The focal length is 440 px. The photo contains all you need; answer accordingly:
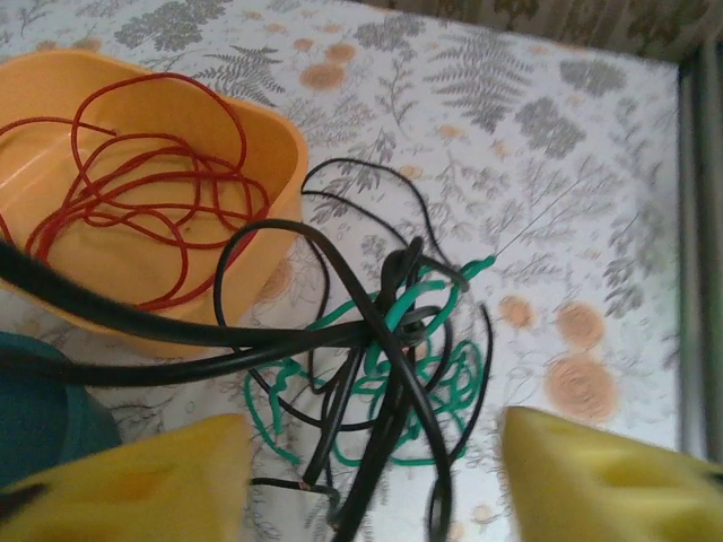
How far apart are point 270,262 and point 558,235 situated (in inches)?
7.70

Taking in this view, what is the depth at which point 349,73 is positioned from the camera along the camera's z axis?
401 mm

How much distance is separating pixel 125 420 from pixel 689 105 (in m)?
0.499

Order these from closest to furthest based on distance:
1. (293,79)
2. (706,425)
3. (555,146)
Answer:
1. (706,425)
2. (555,146)
3. (293,79)

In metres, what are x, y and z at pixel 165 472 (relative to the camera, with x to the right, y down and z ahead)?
(-0.031, 0.032, 0.069)

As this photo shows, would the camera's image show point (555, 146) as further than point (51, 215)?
Yes

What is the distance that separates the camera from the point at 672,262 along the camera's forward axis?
11.49 inches

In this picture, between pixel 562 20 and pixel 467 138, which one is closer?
pixel 467 138

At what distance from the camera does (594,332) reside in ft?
0.867

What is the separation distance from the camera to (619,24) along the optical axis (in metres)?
0.447

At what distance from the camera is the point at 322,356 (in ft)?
0.840

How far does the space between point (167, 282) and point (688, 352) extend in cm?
31.9

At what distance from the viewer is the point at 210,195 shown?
316 millimetres

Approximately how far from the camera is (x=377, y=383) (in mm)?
250

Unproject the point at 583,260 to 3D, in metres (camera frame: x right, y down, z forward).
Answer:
(0.146, -0.008, 0.292)

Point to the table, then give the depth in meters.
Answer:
(542,136), 0.357 meters

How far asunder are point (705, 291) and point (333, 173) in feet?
0.866

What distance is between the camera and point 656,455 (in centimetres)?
6.8
